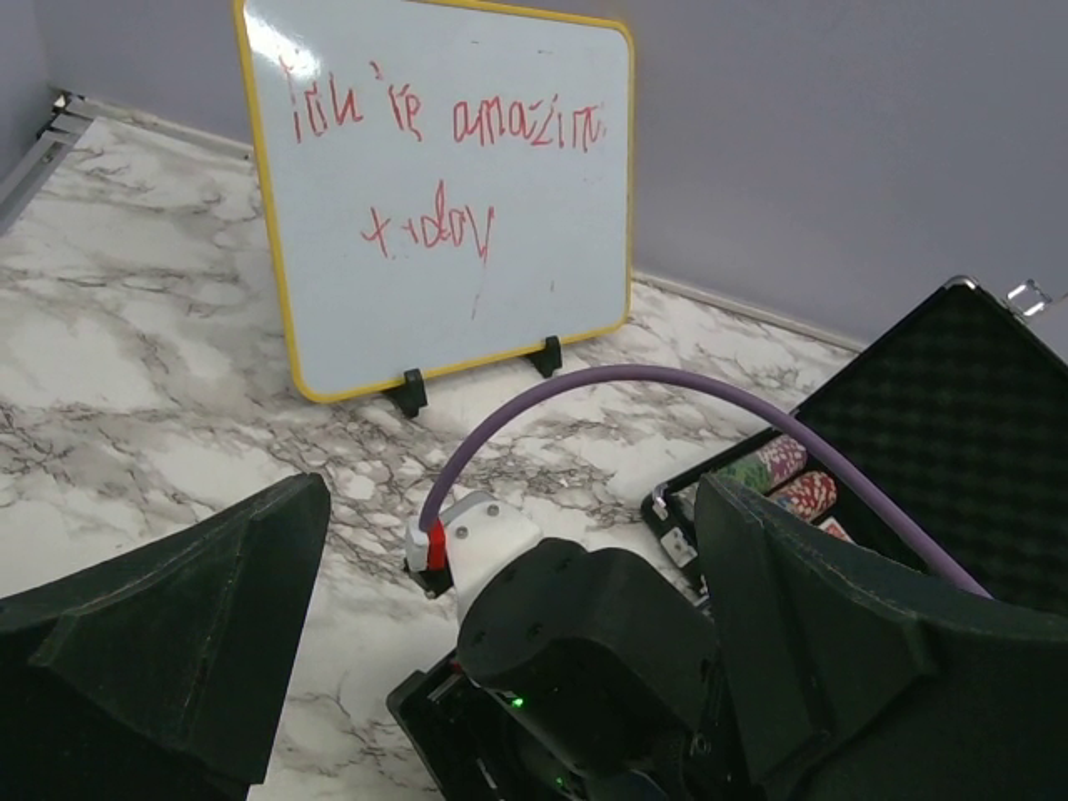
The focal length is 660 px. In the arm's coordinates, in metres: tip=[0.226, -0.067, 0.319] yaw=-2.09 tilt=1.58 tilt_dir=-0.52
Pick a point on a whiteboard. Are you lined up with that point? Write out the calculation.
Whiteboard: pixel (443, 142)
Going straight down, the gripper lands at: (320, 770)
Error right in the picture ≈ -0.016 m, ignoring height (the point only appears right of the landing spot because of the viewpoint)
Error up in the picture ≈ 0.395 m
Picture right, in the arm's axes = (cos(yaw), sin(yaw)) = (cos(-2.09), sin(-2.09)) = (-0.496, -0.868)
Picture up, in the arm's axes = (-sin(yaw), cos(yaw)) = (0.868, -0.496)
Move = error right * picture right + error up * picture up = -0.016 * (-0.496, -0.868) + 0.395 * (0.868, -0.496) = (0.351, -0.182) m
Goal = tip + move = (0.226, -0.067) + (0.351, -0.182) = (0.577, -0.249) m
Distance to move = sqrt(0.351^2 + (-0.182)^2) = 0.395 m
Lined up (within 0.02 m)? 0.395 >= 0.02, so no
